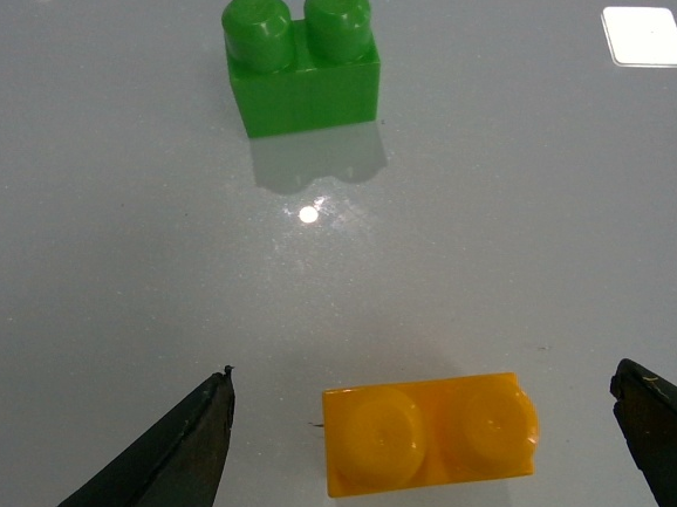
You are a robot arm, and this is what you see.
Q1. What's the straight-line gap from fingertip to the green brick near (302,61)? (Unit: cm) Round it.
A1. I'd put it at 15cm.

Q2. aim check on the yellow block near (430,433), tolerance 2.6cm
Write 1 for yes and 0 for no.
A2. 0

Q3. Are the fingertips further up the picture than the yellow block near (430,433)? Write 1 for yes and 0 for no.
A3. 1.

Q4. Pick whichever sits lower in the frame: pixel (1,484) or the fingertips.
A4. Pixel (1,484) is lower in the frame.

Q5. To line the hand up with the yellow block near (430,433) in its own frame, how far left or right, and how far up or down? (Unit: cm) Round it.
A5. Move 1cm to the right and 4cm down.

